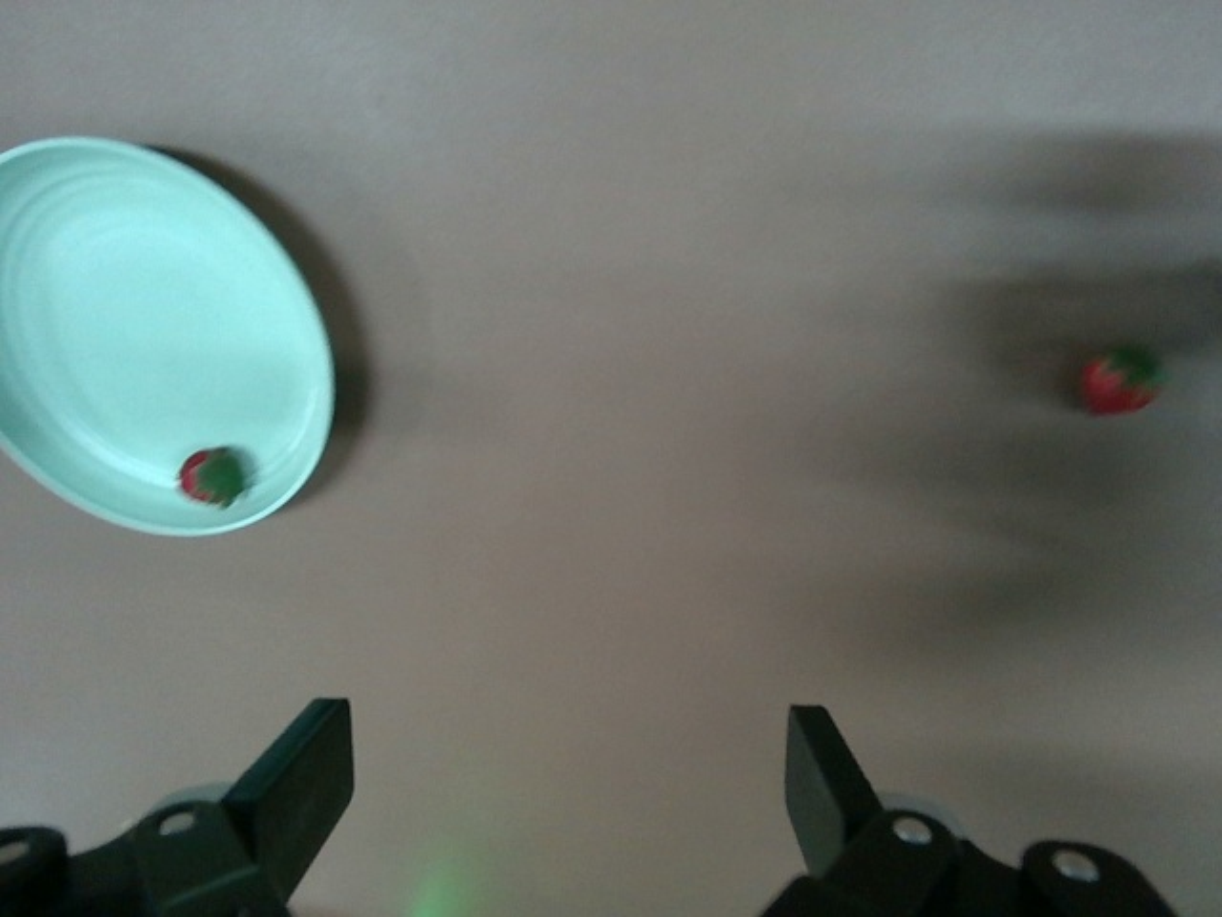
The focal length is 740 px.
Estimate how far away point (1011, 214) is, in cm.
33.1
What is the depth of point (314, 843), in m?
0.133
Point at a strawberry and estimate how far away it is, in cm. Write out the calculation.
Position in the image: (1121, 381)
Edges: (1117, 345), (1124, 414)
Size in pixels = √((1124 − 1117)² + (414 − 345)²) = 69 px
Physical size ≈ 3.4 cm
Depth = focal length × physical size / size in pixels = 740 × 3.4 / 69 = 36.5 cm
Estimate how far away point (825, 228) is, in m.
0.339
